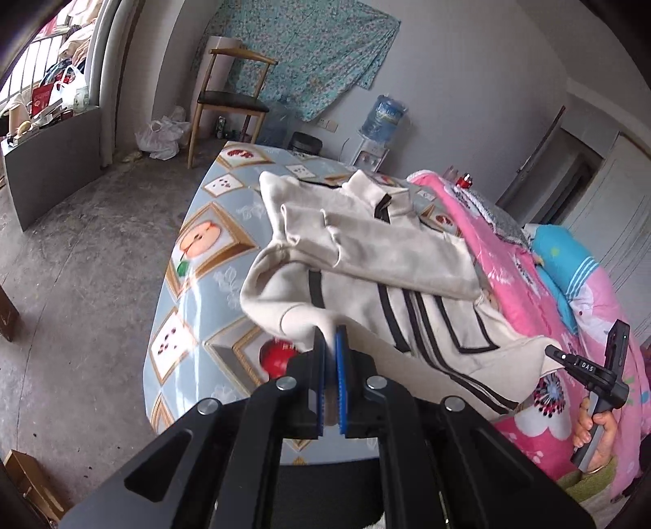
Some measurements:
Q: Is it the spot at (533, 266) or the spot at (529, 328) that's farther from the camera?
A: The spot at (533, 266).
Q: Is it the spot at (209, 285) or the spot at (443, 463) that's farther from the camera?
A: The spot at (209, 285).
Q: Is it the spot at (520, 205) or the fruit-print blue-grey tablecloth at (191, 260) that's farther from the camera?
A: The spot at (520, 205).
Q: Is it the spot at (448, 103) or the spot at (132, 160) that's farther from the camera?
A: The spot at (448, 103).
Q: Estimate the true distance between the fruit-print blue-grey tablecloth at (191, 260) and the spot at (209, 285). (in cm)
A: 5.6 centimetres.
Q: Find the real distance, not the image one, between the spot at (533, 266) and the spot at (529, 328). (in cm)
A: 79.7 centimetres.
